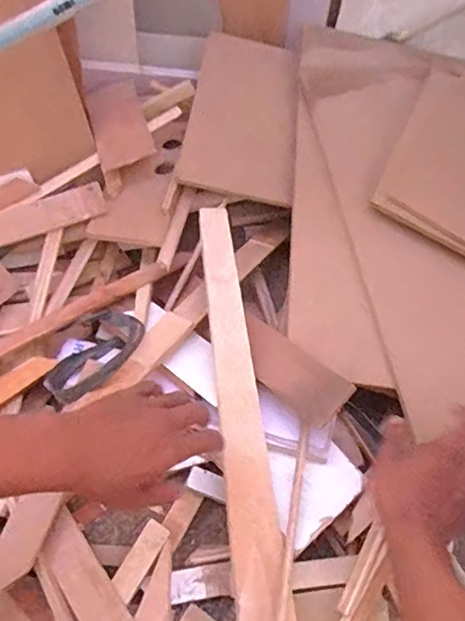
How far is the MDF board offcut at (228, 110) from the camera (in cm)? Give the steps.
Edge pixels: (235, 36), (235, 196)
True size: about 24.2 cm
Size in the image = 196 - 36 = 160 px
Focal length: about 510 px
Distance from the camera = focal length * true size / size in the image = 510 * 24.2 / 160 = 77.1 cm
